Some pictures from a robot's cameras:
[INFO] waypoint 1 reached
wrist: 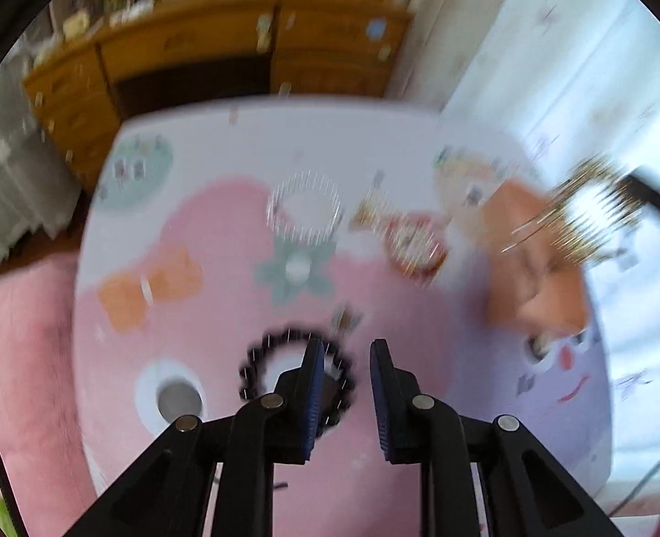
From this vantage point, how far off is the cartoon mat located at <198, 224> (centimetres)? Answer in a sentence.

The cartoon mat located at <198, 224> sits 24.4 cm from the camera.

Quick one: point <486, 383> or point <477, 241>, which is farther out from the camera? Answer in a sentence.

Looking at point <477, 241> and point <486, 383>, the one further back is point <477, 241>.

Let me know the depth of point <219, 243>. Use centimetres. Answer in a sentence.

The depth of point <219, 243> is 24.0 cm.

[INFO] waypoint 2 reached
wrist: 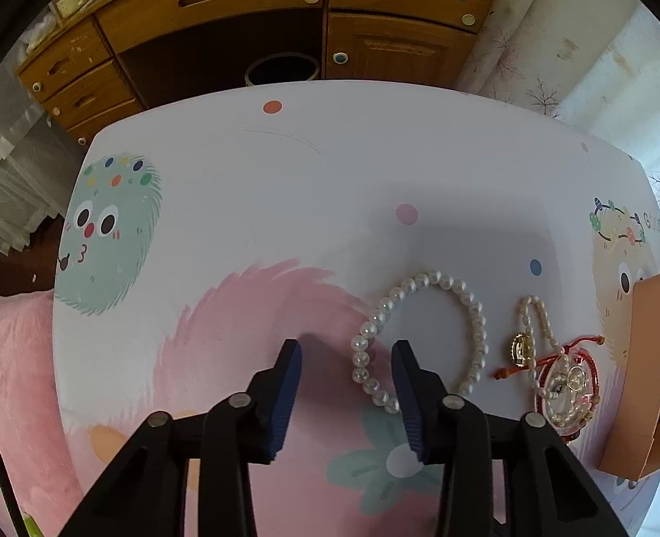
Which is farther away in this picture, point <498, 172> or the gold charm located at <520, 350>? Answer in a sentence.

Given point <498, 172> and the gold charm located at <520, 350>, the farther one from the lens is point <498, 172>.

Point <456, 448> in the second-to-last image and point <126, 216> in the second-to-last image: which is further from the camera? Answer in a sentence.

Between point <456, 448> in the second-to-last image and point <126, 216> in the second-to-last image, the more distant from the lens is point <126, 216> in the second-to-last image.

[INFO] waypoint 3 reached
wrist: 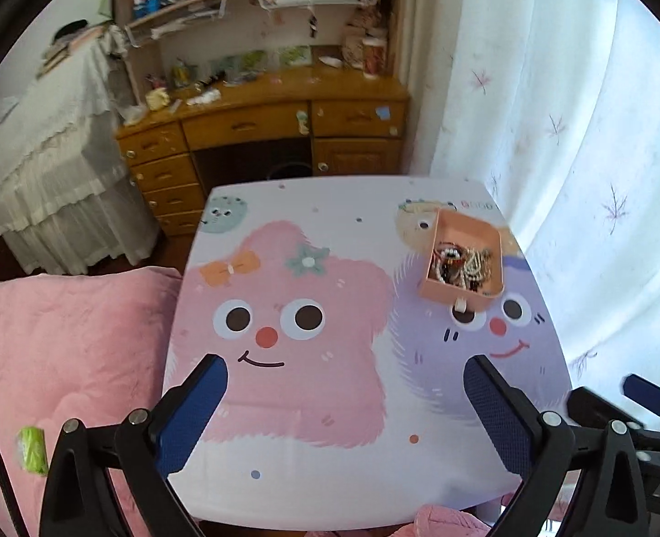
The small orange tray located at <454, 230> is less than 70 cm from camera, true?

yes

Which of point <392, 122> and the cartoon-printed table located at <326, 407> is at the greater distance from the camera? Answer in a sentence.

Between point <392, 122> and the cartoon-printed table located at <326, 407>, the greater distance from the camera belongs to point <392, 122>.

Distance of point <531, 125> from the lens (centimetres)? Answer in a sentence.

The image puts point <531, 125> at a depth of 37.4 cm.

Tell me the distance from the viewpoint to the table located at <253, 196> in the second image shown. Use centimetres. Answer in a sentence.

The depth at the table located at <253, 196> in the second image shown is 14.8 cm.

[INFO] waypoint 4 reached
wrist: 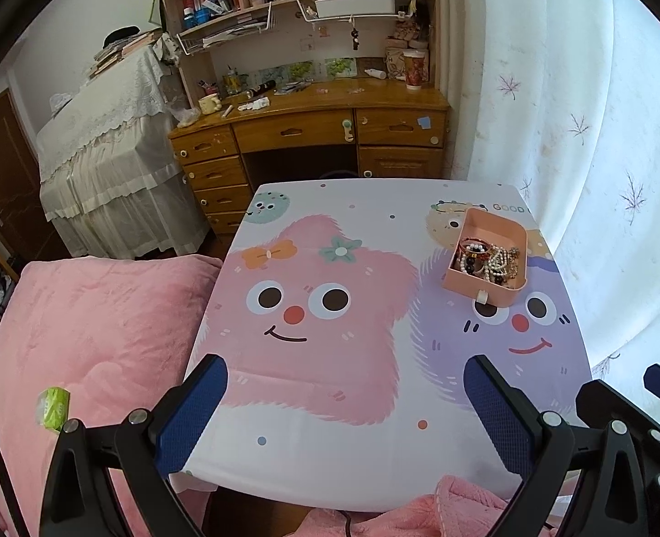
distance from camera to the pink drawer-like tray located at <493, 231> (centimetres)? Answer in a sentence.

The pink drawer-like tray located at <493, 231> sits 49.5 cm from the camera.

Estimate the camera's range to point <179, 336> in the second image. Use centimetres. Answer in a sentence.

From where the picture was taken, point <179, 336> in the second image is about 12.9 cm away.

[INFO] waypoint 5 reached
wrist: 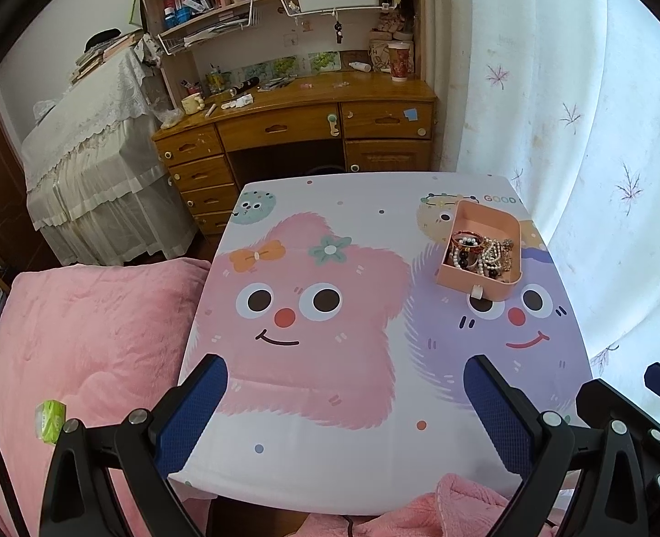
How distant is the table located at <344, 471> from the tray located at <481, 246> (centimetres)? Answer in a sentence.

The direct distance between the tray located at <481, 246> and the table located at <344, 471> works out to 39.1 cm.

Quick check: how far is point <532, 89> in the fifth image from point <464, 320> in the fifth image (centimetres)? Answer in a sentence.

Going straight from point <532, 89> in the fifth image to point <464, 320> in the fifth image covers 47.6 cm.

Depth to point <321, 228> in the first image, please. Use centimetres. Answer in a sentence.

The camera is separated from point <321, 228> in the first image by 26.0 cm.

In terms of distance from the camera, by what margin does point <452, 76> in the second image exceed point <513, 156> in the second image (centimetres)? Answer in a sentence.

With point <513, 156> in the second image set to zero depth, point <452, 76> in the second image sits at 37.4 cm.

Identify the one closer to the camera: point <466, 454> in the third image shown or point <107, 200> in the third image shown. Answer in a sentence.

Weighing point <466, 454> in the third image shown against point <107, 200> in the third image shown for camera distance, the nearer is point <466, 454> in the third image shown.

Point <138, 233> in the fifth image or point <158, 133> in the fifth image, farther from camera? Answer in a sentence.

Of point <138, 233> in the fifth image and point <158, 133> in the fifth image, the more remote from the camera is point <138, 233> in the fifth image.

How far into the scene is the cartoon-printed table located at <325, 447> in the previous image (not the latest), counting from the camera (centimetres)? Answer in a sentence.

Looking through the camera, the cartoon-printed table located at <325, 447> in the previous image (not the latest) is about 30.9 cm away.

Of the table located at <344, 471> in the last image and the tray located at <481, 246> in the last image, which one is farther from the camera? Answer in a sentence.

Between the tray located at <481, 246> in the last image and the table located at <344, 471> in the last image, the one lying at greater depth is the tray.

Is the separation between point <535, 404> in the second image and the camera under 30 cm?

yes

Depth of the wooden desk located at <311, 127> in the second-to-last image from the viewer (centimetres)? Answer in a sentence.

The camera is separated from the wooden desk located at <311, 127> in the second-to-last image by 97.7 cm.

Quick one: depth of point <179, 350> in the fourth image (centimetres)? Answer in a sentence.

Point <179, 350> in the fourth image lies at roughly 61.8 cm from the camera.

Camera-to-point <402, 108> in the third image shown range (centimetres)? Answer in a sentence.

As far as I can tell, point <402, 108> in the third image shown is 85.6 cm from the camera.

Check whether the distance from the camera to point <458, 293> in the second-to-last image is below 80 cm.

yes

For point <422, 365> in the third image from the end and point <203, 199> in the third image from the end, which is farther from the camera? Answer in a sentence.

Between point <422, 365> in the third image from the end and point <203, 199> in the third image from the end, the one lying at greater depth is point <203, 199> in the third image from the end.

